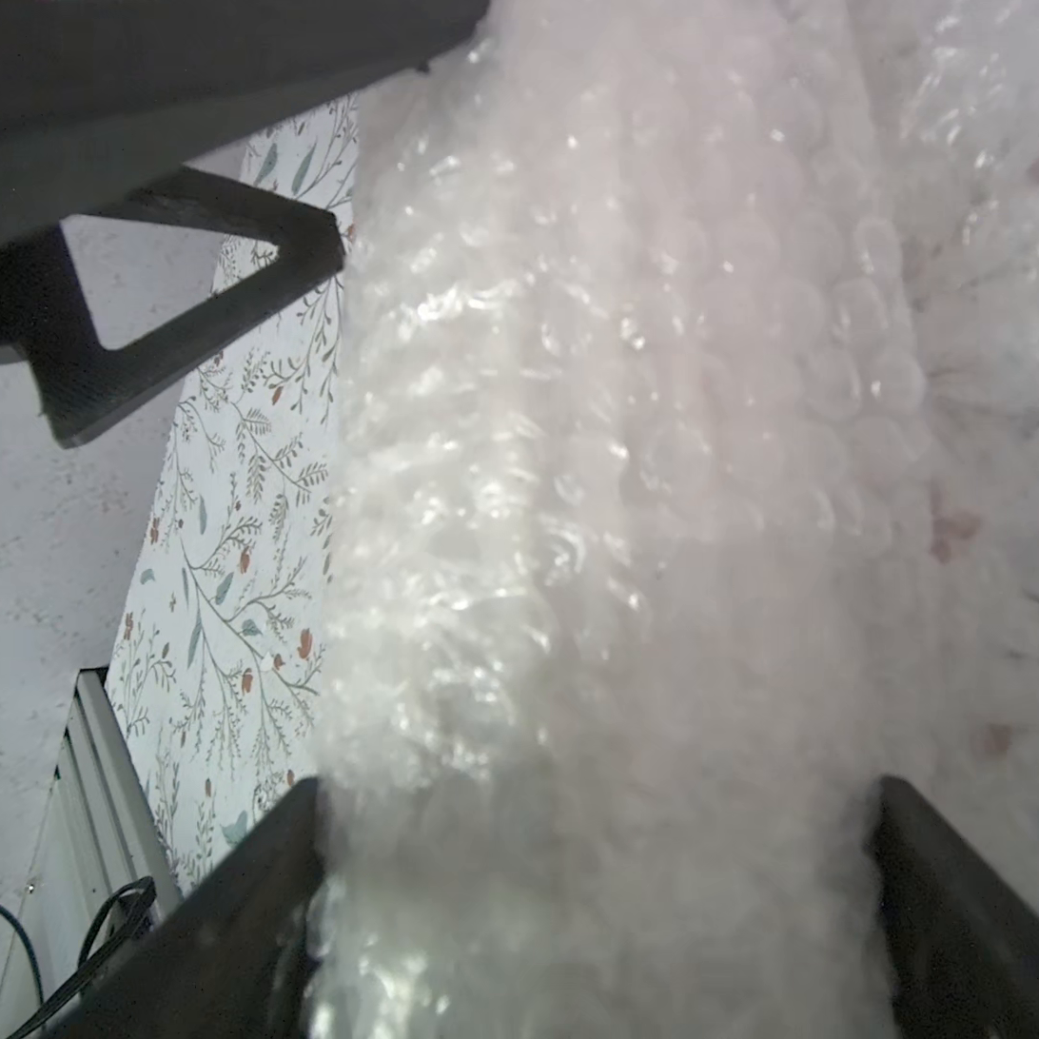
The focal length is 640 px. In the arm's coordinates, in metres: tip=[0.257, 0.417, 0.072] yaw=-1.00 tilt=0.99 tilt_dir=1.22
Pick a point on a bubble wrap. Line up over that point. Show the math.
Bubble wrap: pixel (544, 637)
Where the gripper would land: (781, 772)
Offset right in the picture ≈ 0.013 m (measured in the arm's xy plane; from this camera angle, the point appears left of the landing spot)
Offset up in the picture ≈ 0.025 m
Picture right, in the arm's axes = (cos(yaw), sin(yaw)) = (cos(-1.00), sin(-1.00)) = (0.540, -0.841)
Picture up, in the arm's axes = (-sin(yaw), cos(yaw)) = (0.841, 0.540)
Move = offset right * picture right + offset up * picture up = 0.013 * (0.540, -0.841) + 0.025 * (0.841, 0.540) = (0.028, 0.003) m
Target = tip + move = (0.257, 0.417) + (0.028, 0.003) = (0.285, 0.420) m
Distance to move = sqrt(0.028^2 + 0.003^2) = 0.028 m
Already lined up (within 0.02 m)? 0.028 >= 0.02, so no
